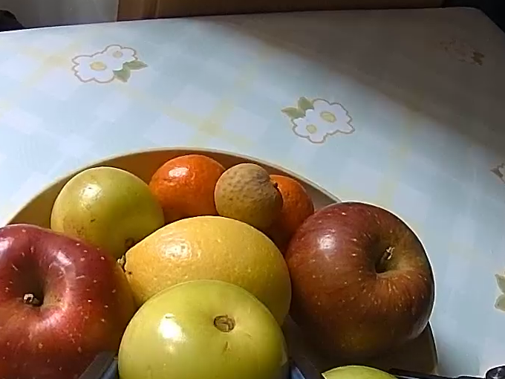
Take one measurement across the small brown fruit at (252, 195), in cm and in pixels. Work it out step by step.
Physical size ≈ 2.9 cm
Endpoints: (216, 182), (282, 206)
Size in the image = √((282 − 216)² + (206 − 182)²) = 70 px
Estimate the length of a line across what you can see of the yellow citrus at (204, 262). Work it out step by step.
Physical size ≈ 6.1 cm
Endpoints: (125, 254), (288, 272)
Size in the image = √((288 − 125)² + (272 − 254)²) = 164 px
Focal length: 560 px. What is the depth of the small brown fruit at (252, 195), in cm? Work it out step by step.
Distance = focal length × physical size ÷ size in the image = 560 × 2.9 ÷ 70 = 23.2 cm
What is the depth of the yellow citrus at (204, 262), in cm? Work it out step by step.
Distance = focal length × physical size ÷ size in the image = 560 × 6.1 ÷ 164 = 20.8 cm
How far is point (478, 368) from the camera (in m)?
0.26
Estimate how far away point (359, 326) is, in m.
0.20
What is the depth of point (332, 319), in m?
0.21
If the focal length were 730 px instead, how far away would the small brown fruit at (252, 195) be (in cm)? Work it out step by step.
Distance = focal length × physical size ÷ size in the image = 730 × 2.9 ÷ 70 = 30.2 cm
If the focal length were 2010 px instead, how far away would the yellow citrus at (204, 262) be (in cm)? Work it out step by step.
Distance = focal length × physical size ÷ size in the image = 2010 × 6.1 ÷ 164 = 74.8 cm
